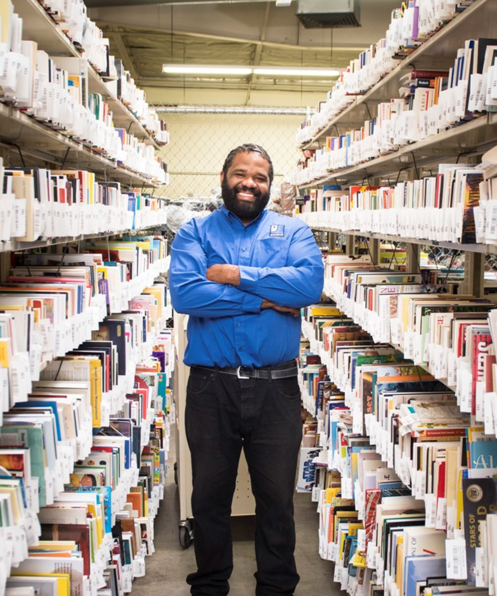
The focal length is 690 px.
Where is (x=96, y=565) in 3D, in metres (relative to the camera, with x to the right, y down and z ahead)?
(-0.58, 1.02, 2.62)

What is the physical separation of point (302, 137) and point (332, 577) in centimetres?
480

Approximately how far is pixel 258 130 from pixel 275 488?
37.8 feet

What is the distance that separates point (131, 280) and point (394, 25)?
2.08 metres

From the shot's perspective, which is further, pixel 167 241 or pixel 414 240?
pixel 167 241

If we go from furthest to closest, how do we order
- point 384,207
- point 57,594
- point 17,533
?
point 384,207, point 57,594, point 17,533

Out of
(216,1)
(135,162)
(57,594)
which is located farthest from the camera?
(216,1)

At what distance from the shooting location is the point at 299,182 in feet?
24.9

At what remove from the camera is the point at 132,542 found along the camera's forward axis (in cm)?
364

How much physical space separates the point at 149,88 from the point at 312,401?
1069 cm

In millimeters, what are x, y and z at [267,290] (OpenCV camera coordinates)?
(83, -33, 2955)

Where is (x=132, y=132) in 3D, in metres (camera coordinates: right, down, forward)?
(-1.06, -1.51, 6.28)

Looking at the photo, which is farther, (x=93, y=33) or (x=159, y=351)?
(x=159, y=351)

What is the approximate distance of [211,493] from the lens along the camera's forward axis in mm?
3123

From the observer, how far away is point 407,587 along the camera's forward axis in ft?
8.29

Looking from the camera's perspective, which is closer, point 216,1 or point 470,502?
point 470,502

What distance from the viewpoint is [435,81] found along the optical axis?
9.34 ft

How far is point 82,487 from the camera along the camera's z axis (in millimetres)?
2896

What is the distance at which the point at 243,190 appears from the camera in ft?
10.3

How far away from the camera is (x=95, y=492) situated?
2773mm

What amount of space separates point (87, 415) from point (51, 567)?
602mm

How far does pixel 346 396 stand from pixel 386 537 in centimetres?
102

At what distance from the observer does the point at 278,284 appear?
2959 mm
